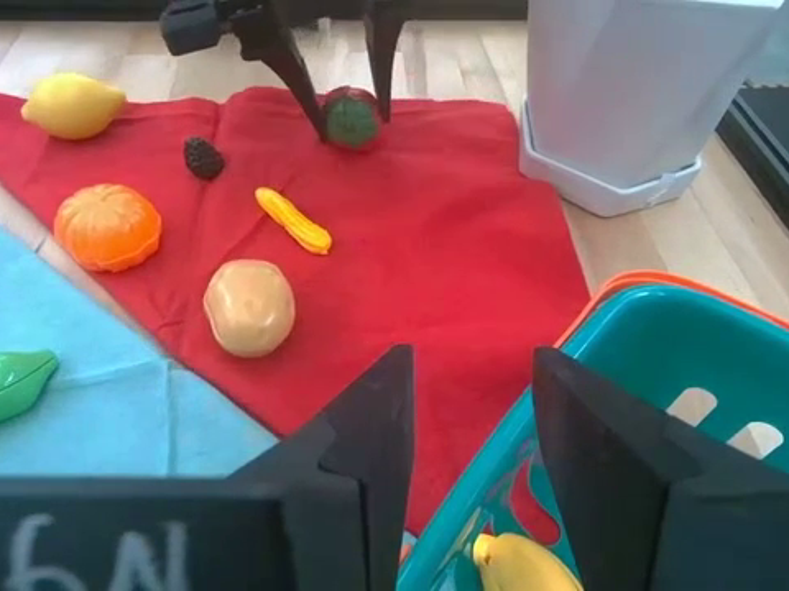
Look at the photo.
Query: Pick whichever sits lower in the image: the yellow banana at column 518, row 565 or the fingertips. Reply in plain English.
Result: The yellow banana at column 518, row 565 is lower in the image.
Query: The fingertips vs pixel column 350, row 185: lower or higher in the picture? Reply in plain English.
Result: In the picture, the fingertips appear lower than pixel column 350, row 185.
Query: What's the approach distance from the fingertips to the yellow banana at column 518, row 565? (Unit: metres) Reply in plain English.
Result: About 0.054 metres.
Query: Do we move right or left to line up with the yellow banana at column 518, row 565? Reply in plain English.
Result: Right!
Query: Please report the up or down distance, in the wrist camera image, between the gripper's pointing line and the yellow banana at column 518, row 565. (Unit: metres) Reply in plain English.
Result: Around 0.109 metres down, I think.
